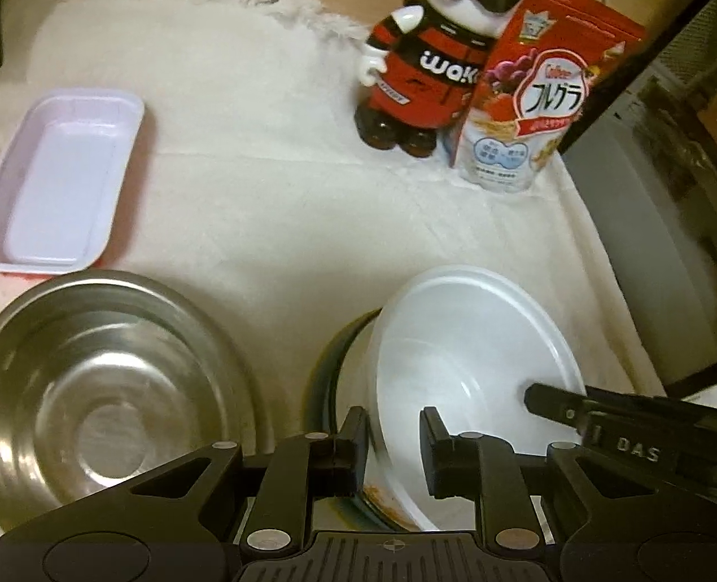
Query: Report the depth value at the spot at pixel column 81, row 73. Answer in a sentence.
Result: In camera coordinates, the spot at pixel column 81, row 73 has a depth of 287 millimeters.
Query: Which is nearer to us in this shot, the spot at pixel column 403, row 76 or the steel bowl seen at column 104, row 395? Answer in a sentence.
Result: The spot at pixel column 403, row 76 and the steel bowl seen at column 104, row 395 differ in depth, and the closer of them is the steel bowl seen at column 104, row 395.
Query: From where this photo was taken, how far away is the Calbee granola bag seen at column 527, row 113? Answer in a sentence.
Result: The camera is separated from the Calbee granola bag seen at column 527, row 113 by 367 millimeters.
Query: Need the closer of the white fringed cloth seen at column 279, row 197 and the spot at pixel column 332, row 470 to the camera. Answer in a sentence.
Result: Of the white fringed cloth seen at column 279, row 197 and the spot at pixel column 332, row 470, the camera is closer to the spot at pixel column 332, row 470.
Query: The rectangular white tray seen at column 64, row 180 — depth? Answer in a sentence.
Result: The rectangular white tray seen at column 64, row 180 lies at roughly 281 millimeters from the camera.
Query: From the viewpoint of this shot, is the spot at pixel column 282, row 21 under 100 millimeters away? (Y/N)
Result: N.
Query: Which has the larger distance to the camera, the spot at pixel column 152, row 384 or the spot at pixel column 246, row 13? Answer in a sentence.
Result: Seen from the camera, of the spot at pixel column 152, row 384 and the spot at pixel column 246, row 13 the further one is the spot at pixel column 246, row 13.
